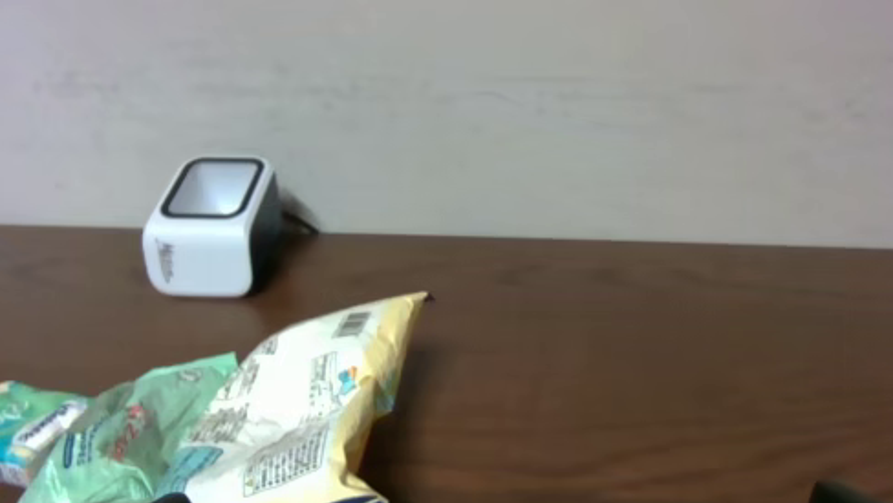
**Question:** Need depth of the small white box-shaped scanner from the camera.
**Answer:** Around 470 millimetres.

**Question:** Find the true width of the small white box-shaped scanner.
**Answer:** 106 millimetres or so.

